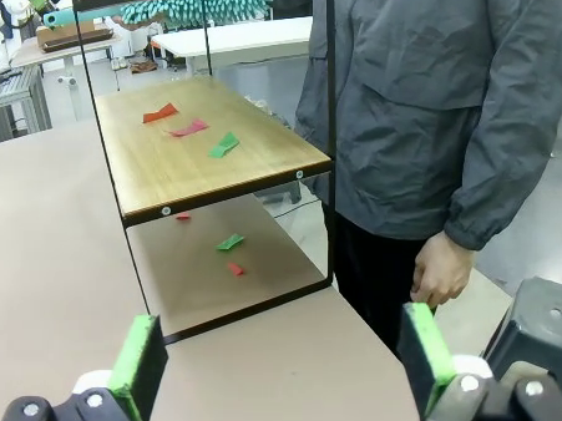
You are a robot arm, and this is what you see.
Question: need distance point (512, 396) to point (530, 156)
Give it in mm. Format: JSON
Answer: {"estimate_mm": 431}

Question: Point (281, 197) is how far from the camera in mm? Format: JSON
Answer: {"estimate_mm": 2415}

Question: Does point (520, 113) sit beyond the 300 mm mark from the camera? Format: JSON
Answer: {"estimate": true}

